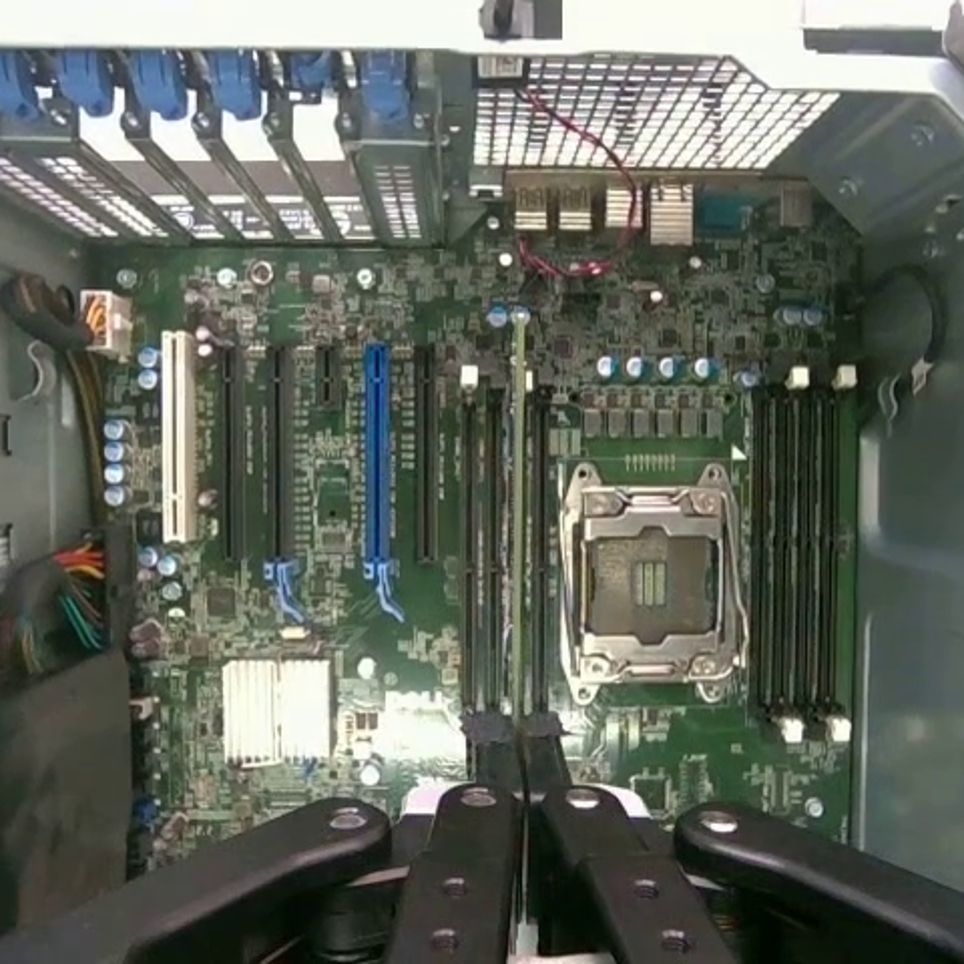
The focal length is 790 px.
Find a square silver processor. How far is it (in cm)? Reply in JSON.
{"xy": [653, 611], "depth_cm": 34.1}
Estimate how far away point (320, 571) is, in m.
0.339
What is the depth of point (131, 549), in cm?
32.9
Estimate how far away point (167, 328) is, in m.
0.334
